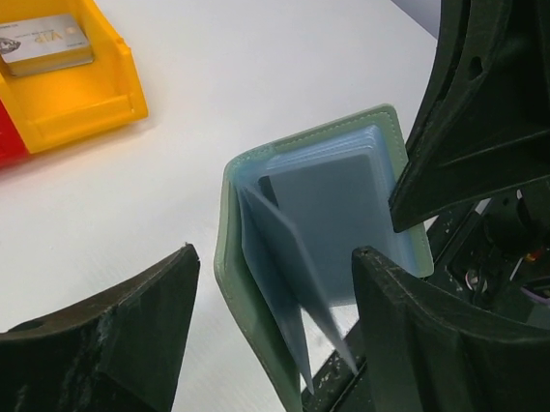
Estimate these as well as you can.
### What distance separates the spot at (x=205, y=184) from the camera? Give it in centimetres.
~42.5cm

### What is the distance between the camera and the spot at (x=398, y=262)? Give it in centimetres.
~19.6cm

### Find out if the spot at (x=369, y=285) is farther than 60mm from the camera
Yes

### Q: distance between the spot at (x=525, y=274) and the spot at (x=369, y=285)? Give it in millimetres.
~479mm

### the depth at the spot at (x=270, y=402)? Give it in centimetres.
~34.4cm

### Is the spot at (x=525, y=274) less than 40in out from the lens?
Yes

